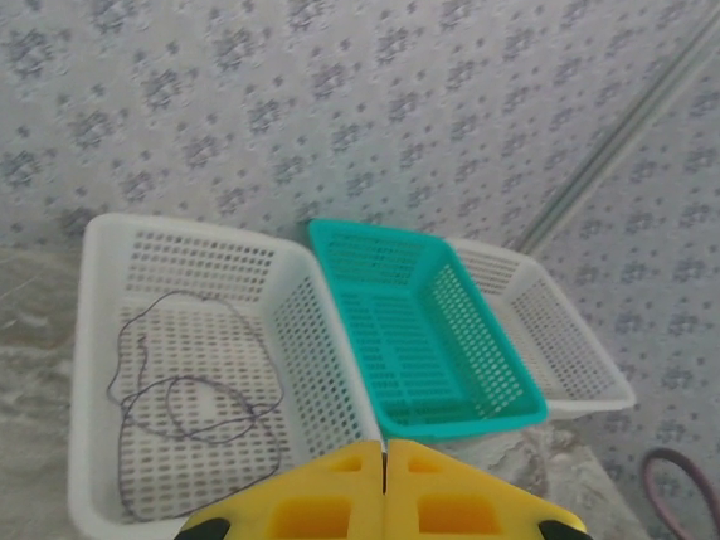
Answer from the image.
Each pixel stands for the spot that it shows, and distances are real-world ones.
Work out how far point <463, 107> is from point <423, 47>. 4.8 in
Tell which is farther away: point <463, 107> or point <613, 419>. Point <613, 419>
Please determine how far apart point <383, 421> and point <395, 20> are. 17.6 in
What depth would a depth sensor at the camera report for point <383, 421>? 19.8 in
